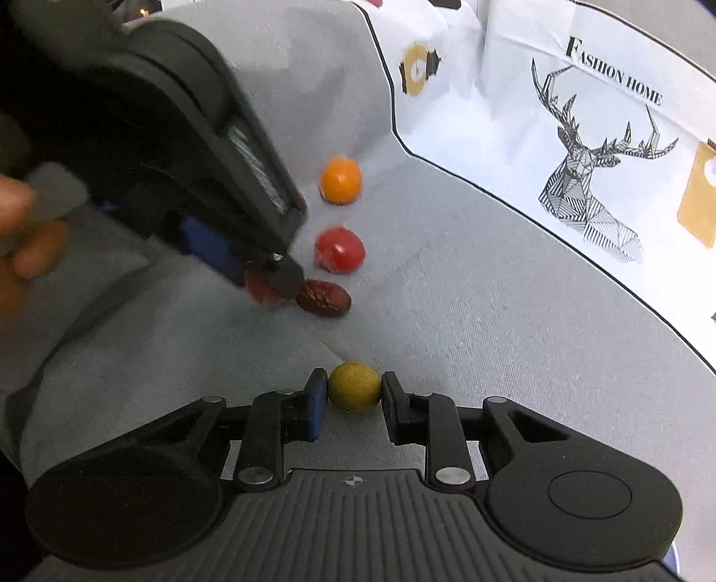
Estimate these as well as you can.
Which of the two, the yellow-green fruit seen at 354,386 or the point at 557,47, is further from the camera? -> The point at 557,47 is further.
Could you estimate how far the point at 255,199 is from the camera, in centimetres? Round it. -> About 9 cm.
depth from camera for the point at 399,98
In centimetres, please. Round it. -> I'd say 28 cm.
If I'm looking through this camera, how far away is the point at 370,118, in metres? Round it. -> Roughly 0.27 m.
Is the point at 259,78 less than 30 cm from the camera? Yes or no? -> Yes.
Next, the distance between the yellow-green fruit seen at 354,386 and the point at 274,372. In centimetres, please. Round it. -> 7 cm or so.
